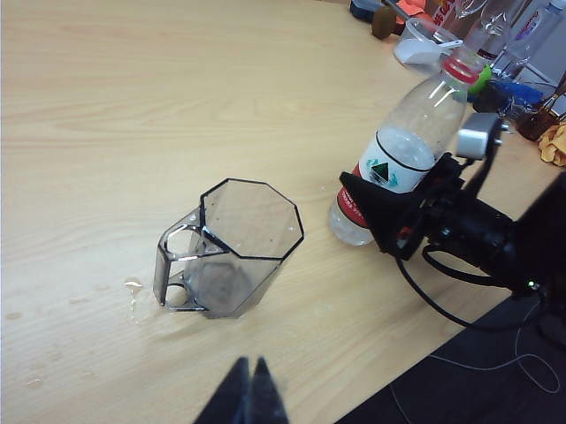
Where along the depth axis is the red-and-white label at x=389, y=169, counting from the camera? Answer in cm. Close to 38.2 cm.
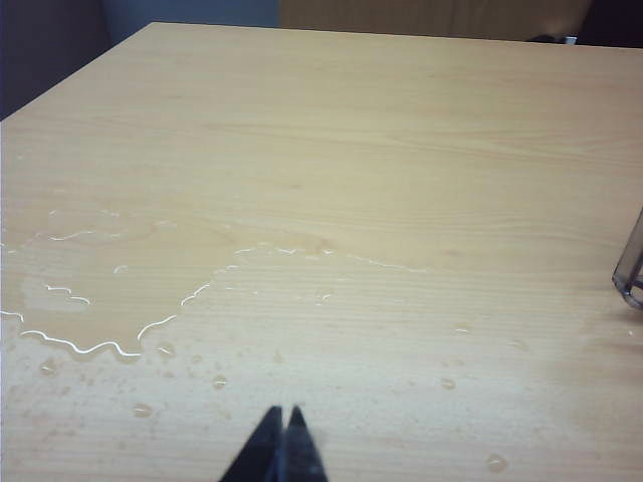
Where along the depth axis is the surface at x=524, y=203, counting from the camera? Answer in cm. Close to 38.2 cm.
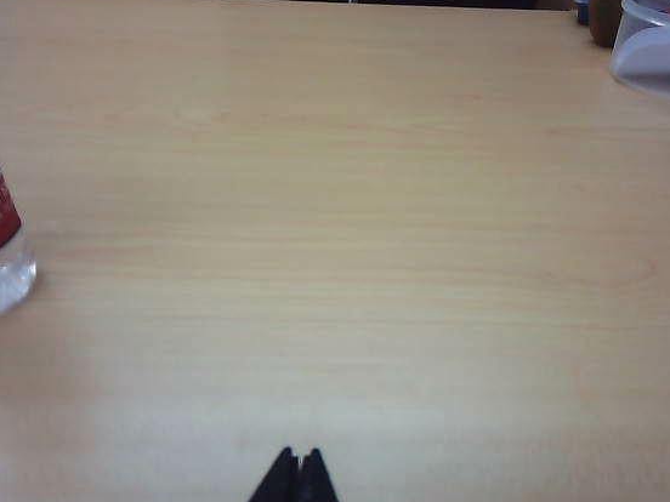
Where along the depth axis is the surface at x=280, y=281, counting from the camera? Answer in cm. Close to 31.3 cm.
